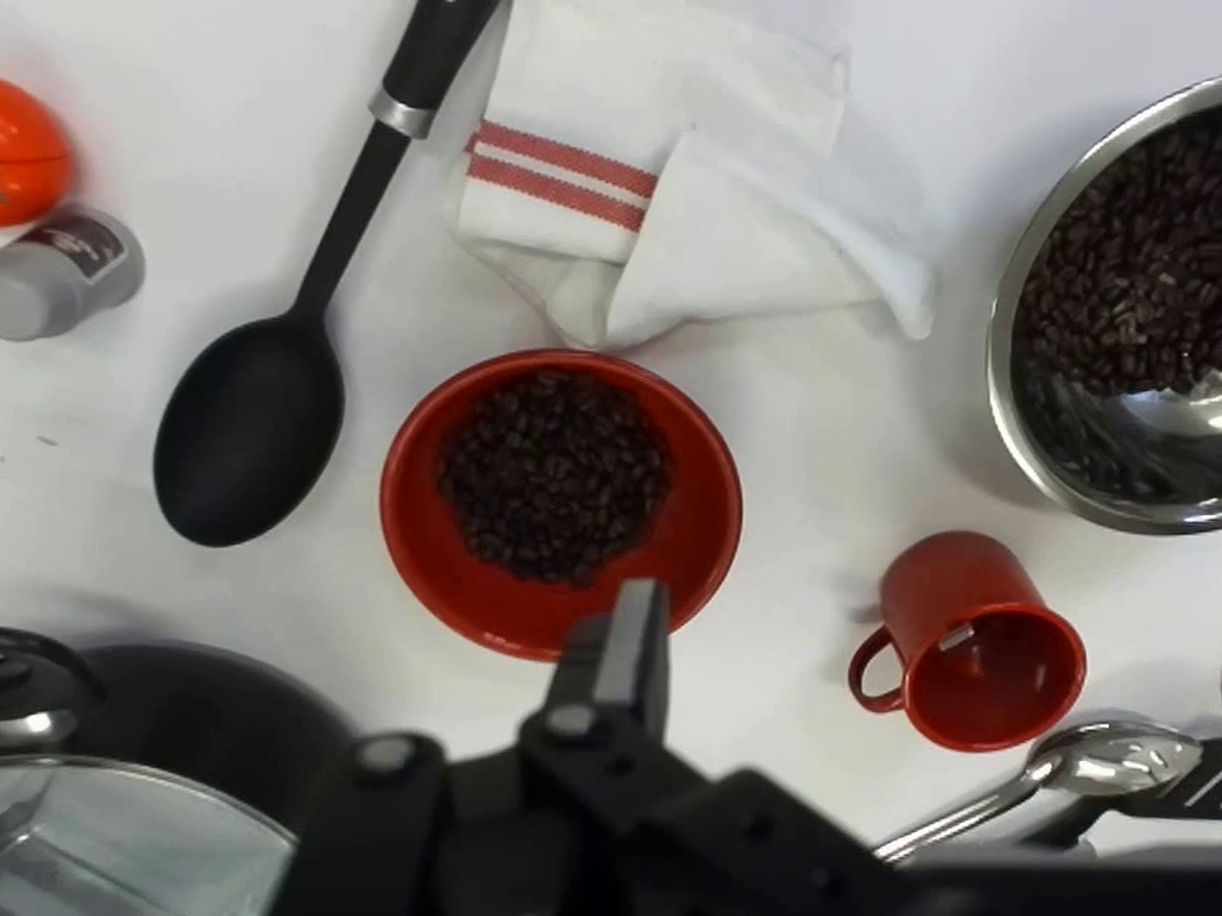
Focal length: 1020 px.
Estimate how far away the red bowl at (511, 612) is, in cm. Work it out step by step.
Real span ≈ 16.1 cm
Edge pixels: (387, 543), (731, 456)
Span in pixels = sqrt((731 - 387)^2 + (543 - 456)^2) = 355 px
Depth = focal length * real span / span in pixels = 1020 * 16.1 / 355 = 46.3 cm
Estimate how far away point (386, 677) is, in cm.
56.6
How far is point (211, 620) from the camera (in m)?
0.543
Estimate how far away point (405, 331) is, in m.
0.478
